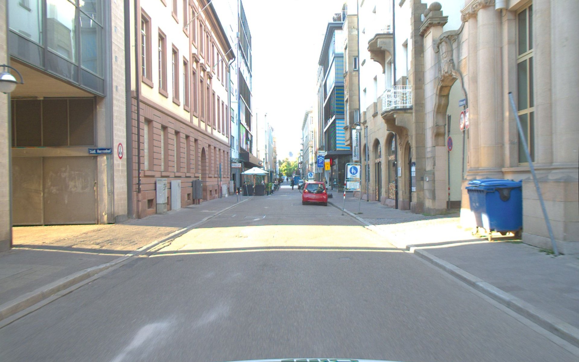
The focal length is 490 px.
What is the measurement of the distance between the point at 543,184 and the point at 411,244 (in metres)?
3.22

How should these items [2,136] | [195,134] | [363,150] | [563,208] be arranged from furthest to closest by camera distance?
[363,150] > [195,134] > [2,136] > [563,208]

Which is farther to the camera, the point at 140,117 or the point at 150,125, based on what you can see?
the point at 150,125

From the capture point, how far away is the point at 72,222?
16992 mm

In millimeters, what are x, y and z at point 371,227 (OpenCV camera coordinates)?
(2584, 1598, 16403)

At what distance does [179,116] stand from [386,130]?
11408mm

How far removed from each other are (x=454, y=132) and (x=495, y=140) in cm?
791

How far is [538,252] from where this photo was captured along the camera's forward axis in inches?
367

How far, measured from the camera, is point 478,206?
11608 mm

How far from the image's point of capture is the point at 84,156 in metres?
16.9

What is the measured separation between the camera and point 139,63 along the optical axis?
64.9 feet

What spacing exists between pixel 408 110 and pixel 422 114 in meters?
0.68

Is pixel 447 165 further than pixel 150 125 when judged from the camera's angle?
No

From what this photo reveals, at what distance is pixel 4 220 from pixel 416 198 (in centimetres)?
1492

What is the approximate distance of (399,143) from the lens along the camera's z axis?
23.2 m

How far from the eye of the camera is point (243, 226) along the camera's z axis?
55.9 ft

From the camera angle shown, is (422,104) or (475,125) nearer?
(475,125)

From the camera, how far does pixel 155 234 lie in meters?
14.7

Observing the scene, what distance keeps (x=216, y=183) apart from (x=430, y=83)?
2439cm

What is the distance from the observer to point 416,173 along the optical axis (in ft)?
66.0

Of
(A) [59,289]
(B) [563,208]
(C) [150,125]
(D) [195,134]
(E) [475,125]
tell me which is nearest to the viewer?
(A) [59,289]

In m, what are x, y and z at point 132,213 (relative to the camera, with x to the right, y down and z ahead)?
(-6.29, 1.30, 18.94)

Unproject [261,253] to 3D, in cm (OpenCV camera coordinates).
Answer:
(-71, 157, 1065)
